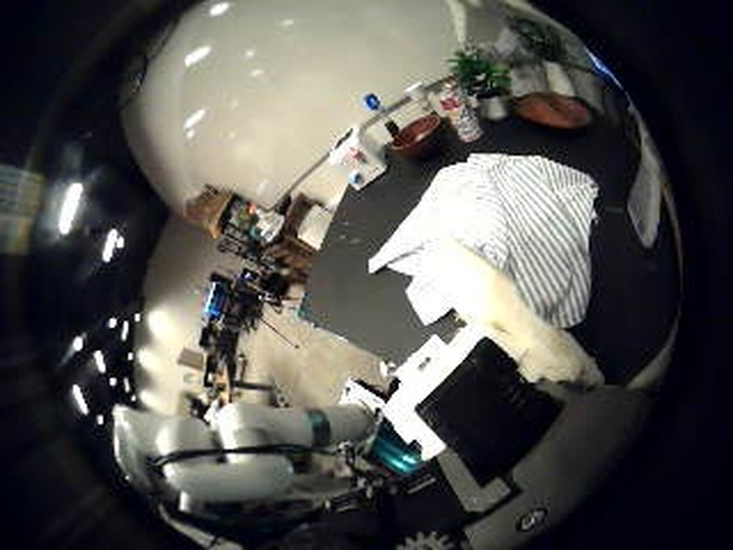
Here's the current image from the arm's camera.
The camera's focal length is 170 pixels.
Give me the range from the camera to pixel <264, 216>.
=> 1.184 m
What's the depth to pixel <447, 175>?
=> 0.371 m
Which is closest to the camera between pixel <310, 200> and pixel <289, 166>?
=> Pixel <289, 166>
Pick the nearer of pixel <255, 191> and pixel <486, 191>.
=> Pixel <486, 191>
